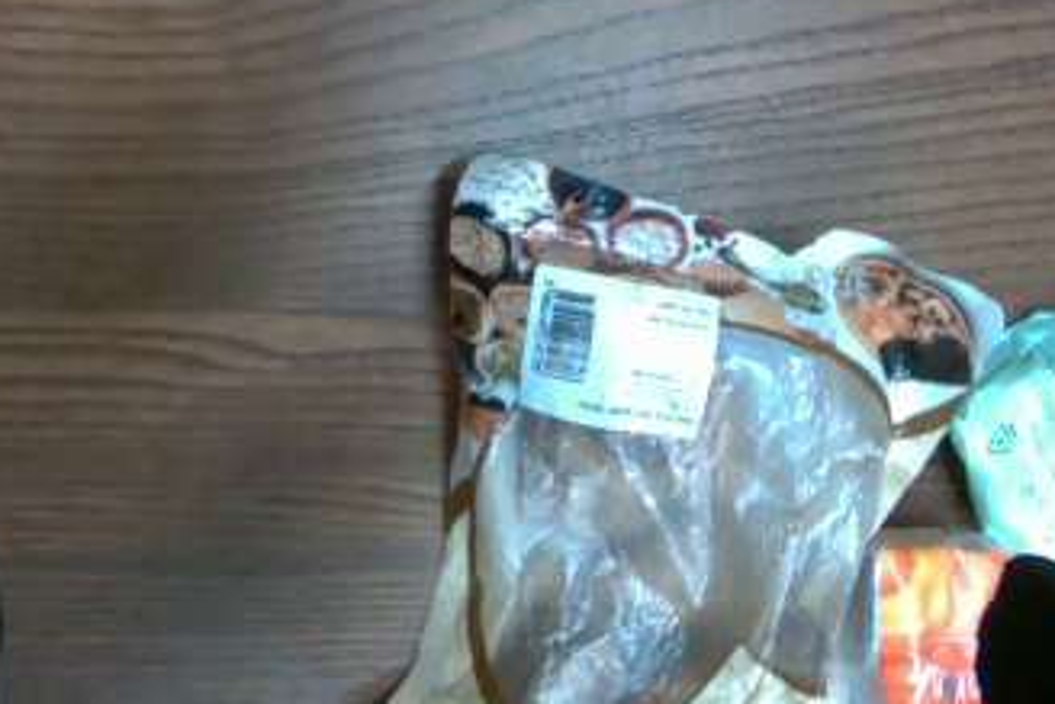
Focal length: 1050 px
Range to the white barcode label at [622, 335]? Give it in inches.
about 10.6 inches
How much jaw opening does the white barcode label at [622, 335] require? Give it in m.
about 0.048 metres
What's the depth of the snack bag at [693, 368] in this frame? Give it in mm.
about 270 millimetres
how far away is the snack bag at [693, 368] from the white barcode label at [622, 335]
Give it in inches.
about 0.8 inches
